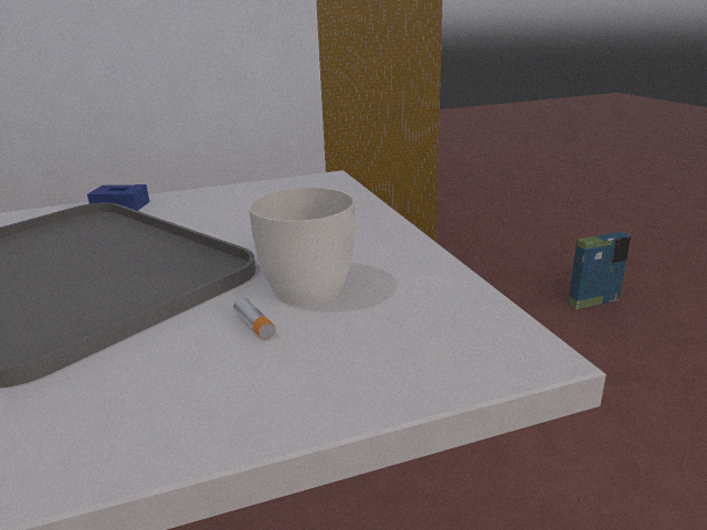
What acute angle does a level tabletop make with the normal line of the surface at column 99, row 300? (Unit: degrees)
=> 90
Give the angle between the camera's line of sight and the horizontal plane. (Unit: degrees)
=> 25
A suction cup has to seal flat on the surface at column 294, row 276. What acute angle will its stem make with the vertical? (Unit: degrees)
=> 78
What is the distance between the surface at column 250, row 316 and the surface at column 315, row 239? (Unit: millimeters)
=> 78
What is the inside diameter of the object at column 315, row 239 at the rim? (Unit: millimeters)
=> 83
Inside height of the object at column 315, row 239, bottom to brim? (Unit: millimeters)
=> 73
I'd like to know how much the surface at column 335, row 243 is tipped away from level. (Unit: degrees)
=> 86
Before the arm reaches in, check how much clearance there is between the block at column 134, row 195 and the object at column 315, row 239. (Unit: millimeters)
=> 288
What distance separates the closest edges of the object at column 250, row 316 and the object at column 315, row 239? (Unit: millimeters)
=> 23
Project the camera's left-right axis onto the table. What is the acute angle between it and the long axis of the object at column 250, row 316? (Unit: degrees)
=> 57
